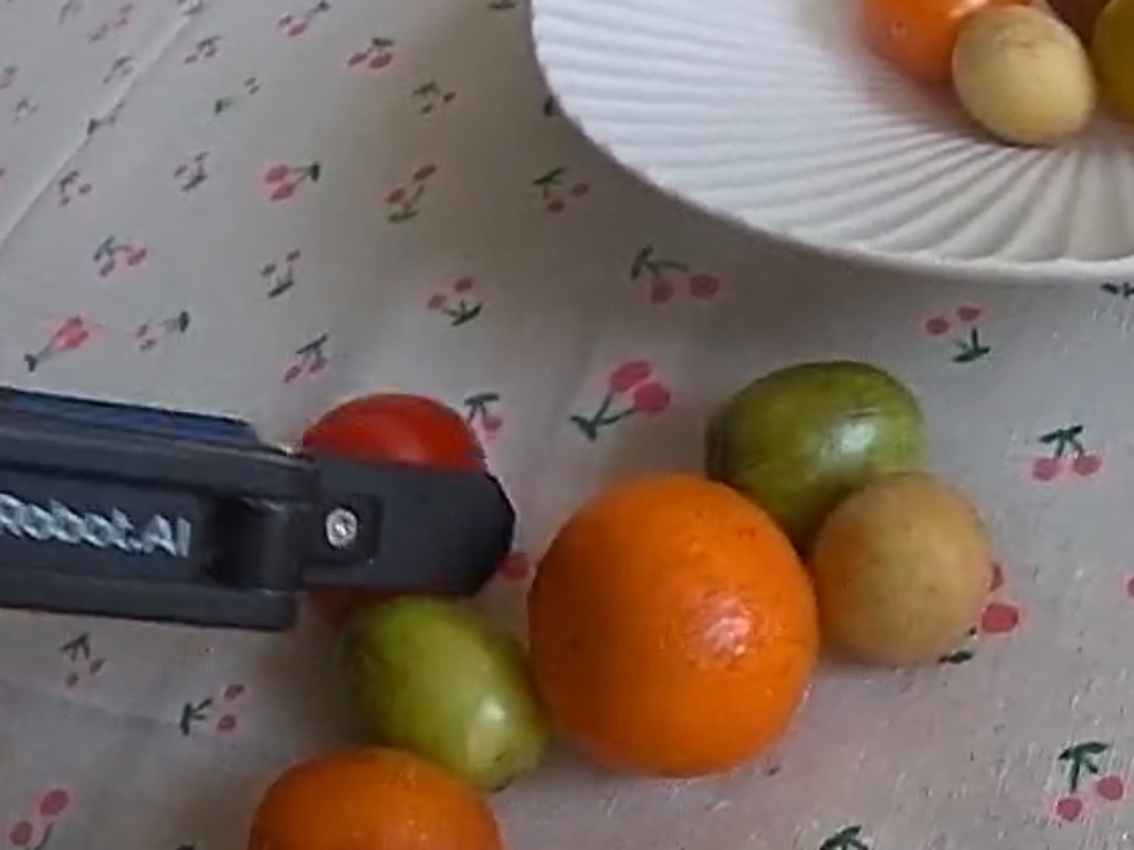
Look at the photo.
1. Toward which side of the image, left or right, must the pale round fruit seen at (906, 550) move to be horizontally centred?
left
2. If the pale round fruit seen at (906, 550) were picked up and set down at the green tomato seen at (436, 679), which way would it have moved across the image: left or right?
left
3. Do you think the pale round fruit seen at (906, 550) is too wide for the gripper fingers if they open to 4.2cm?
No
